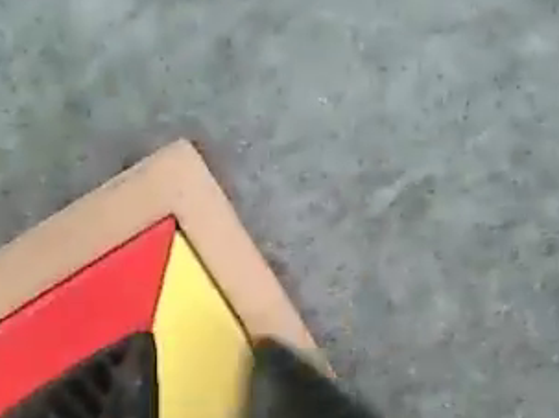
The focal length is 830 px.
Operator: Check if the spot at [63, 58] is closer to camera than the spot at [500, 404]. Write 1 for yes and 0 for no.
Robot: 1
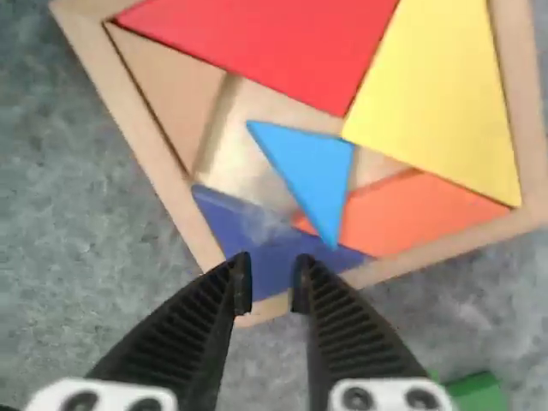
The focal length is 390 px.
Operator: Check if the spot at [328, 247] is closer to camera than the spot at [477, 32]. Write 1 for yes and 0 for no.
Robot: 0
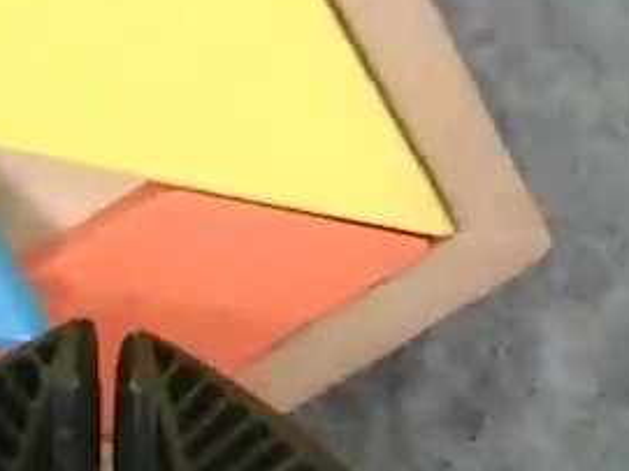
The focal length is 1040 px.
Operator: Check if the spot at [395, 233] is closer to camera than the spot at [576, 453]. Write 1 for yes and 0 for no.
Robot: 1
